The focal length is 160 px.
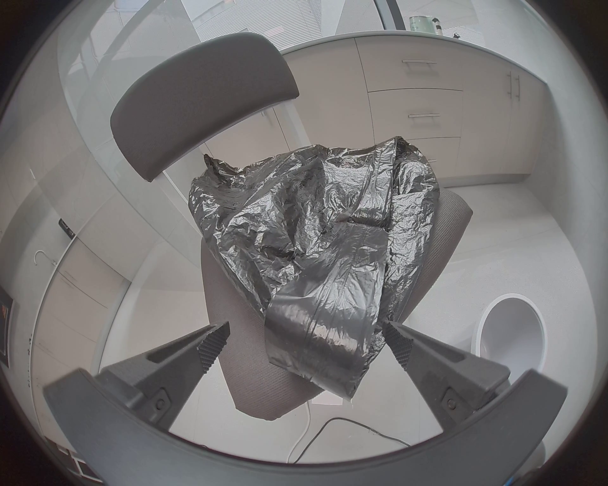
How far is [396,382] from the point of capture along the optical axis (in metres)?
0.35

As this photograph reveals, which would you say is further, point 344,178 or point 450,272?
point 450,272

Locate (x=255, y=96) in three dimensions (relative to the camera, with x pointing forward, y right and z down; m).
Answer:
(0.254, -0.096, -0.298)

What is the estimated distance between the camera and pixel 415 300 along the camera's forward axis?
0.427ft

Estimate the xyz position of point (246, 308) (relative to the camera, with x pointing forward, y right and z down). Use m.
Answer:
(0.166, -0.061, 0.071)

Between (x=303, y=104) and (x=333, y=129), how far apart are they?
0.517 feet

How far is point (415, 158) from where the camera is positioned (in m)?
0.20

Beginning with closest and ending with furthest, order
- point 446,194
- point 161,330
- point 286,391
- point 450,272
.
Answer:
point 286,391, point 446,194, point 450,272, point 161,330

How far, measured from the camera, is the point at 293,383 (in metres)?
0.11

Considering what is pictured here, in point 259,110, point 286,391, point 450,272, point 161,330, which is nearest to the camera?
point 286,391

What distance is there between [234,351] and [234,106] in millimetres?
397

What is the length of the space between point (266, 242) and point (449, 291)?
26.22 inches

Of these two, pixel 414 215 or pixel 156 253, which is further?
pixel 156 253

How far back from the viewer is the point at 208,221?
161mm

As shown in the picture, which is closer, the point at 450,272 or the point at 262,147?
the point at 450,272

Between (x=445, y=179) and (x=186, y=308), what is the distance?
162.4cm

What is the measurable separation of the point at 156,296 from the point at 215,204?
129.4cm

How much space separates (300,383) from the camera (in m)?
0.11

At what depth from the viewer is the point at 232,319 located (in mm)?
165

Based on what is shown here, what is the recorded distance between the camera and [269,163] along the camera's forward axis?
293 mm

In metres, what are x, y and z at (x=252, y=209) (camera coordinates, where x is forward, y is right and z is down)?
(0.156, -0.050, -0.034)

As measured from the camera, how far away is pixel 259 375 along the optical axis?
117 millimetres

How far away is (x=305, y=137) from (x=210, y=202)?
12.76 inches
